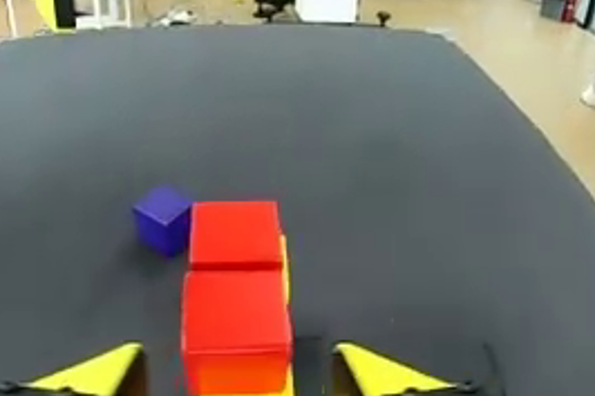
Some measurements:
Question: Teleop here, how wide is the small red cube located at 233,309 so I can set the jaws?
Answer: 1.2 inches.

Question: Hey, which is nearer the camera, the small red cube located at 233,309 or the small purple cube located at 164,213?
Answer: The small red cube.

